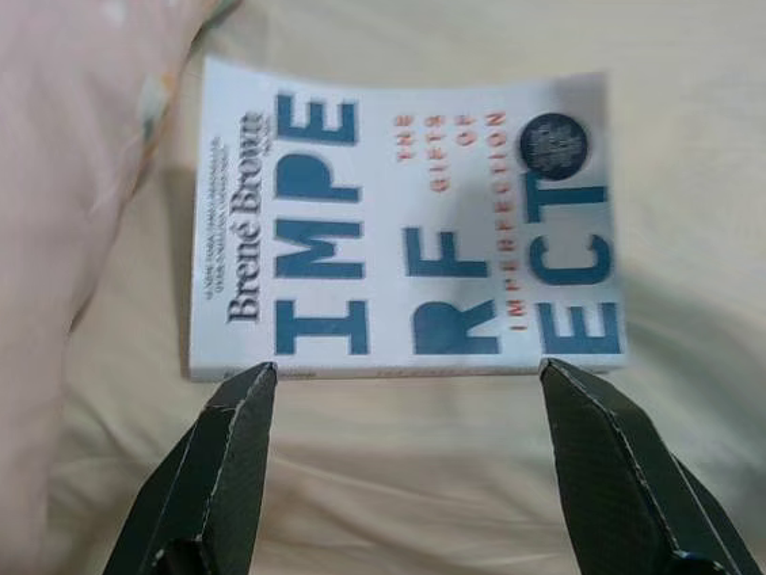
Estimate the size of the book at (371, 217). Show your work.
True size ≈ 18.9 cm
Endpoints: (194, 217), (612, 217)
Size in the image = 612 - 194 = 418 px
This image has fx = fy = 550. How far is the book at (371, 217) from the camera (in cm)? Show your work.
Depth = focal length * true size / size in the image = 550 * 18.9 / 418 = 24.9 cm
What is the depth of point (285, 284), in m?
0.230
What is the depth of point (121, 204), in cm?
22.3
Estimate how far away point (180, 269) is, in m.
0.243
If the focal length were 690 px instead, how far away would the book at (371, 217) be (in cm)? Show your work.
Depth = focal length * true size / size in the image = 690 * 18.9 / 418 = 31.2 cm
